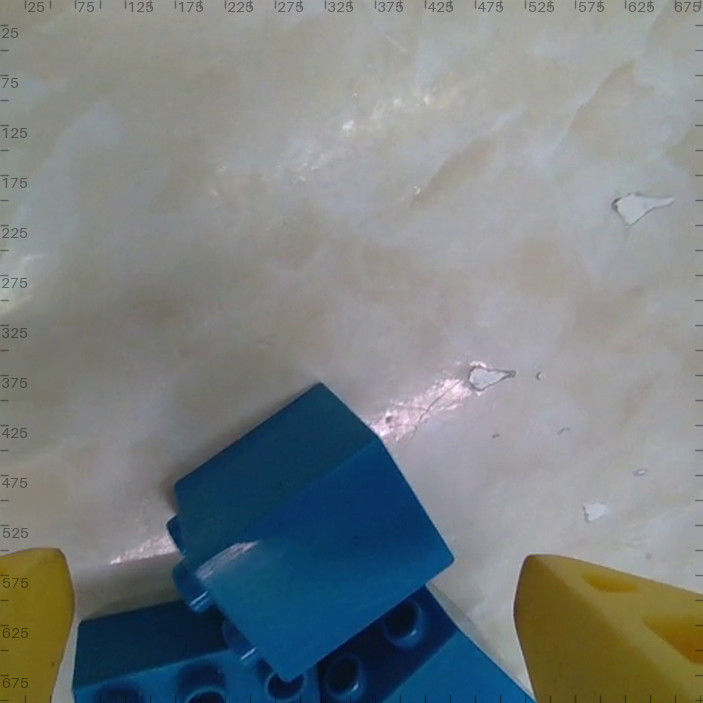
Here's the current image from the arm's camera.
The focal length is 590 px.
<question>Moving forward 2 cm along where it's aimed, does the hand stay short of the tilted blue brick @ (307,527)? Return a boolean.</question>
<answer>false</answer>
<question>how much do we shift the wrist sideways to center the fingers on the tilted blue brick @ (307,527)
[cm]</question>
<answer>right 0.2</answer>
